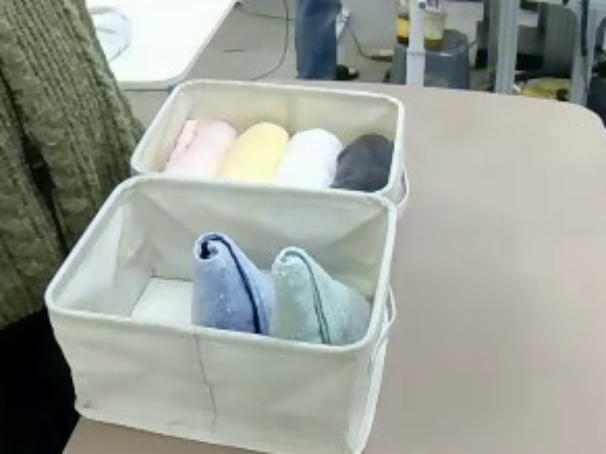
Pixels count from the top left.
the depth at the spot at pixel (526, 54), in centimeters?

309.9 cm.

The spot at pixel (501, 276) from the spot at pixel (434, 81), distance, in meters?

2.020 m.

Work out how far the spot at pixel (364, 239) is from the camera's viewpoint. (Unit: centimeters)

74.8 cm.

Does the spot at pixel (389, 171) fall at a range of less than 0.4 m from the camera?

Nope.

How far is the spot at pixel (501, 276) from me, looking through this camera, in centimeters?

84.4 cm.

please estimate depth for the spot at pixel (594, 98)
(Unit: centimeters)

293.7 cm.

